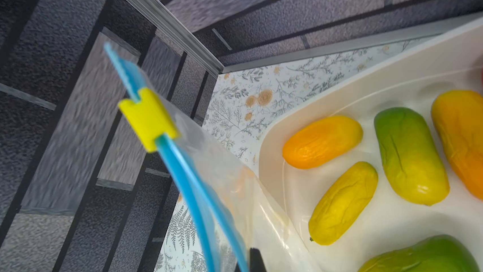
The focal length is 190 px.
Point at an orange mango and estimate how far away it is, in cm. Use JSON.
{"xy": [330, 137], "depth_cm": 27.6}
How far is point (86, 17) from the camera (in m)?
0.373
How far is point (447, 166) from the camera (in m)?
0.229
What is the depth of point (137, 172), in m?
0.479
